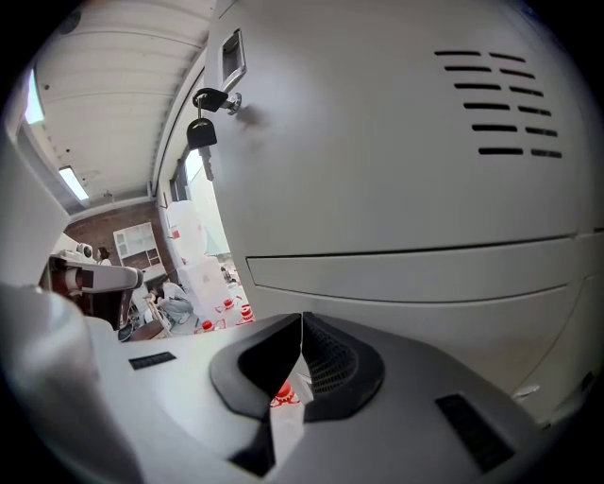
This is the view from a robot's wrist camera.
From this vantage point, how far off is the key @ (203, 127)? Answer in inches. Round it. Leave out the unit. Answer: 3
Is pixel (383, 200) farther from the camera than pixel (296, 267)? Reply YES or NO. Answer: NO.
How far does the camera sit from the open locker door @ (395, 189)? Answer in inches. Round it. Leave out the unit. Answer: 2
Please verify whether the lens is less than 10 inches from pixel (263, 277). Reply YES or NO. Answer: YES.
How far are pixel (263, 277) and the open locker door @ (395, 189) from each other? Answer in inches. Round it. Leave out the unit. Answer: 5
